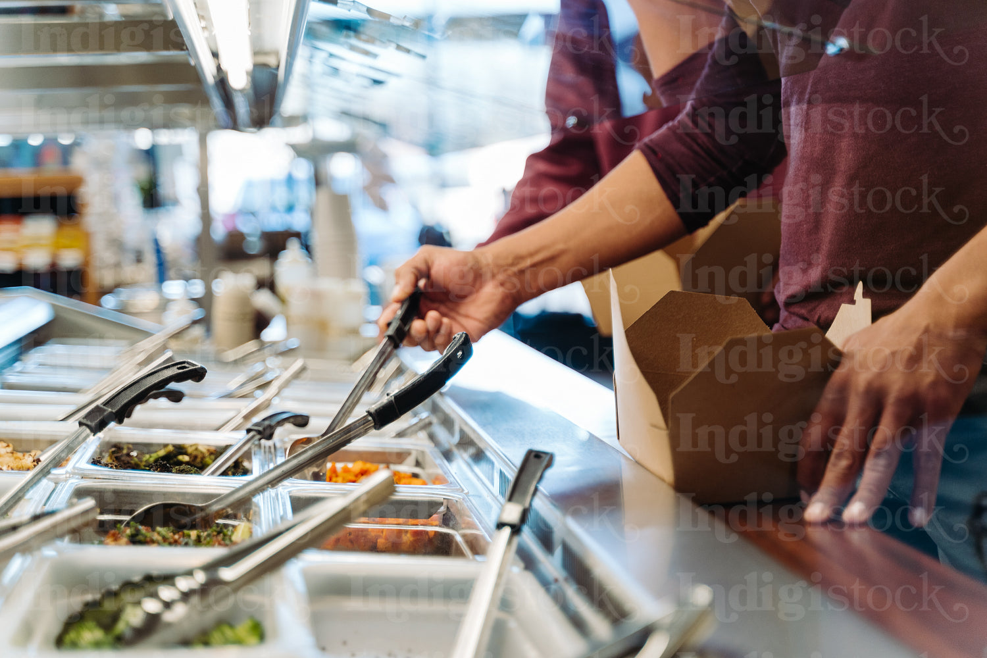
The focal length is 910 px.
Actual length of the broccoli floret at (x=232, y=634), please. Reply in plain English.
The object referred to as the broccoli floret at (x=232, y=634) is roughly 4 cm long.
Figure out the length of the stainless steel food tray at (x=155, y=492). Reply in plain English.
From one end to the other, the stainless steel food tray at (x=155, y=492) is roughly 18 cm.
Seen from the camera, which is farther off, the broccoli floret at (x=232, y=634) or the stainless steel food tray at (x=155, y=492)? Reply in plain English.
As for the broccoli floret at (x=232, y=634) and the stainless steel food tray at (x=155, y=492), the farther away is the stainless steel food tray.
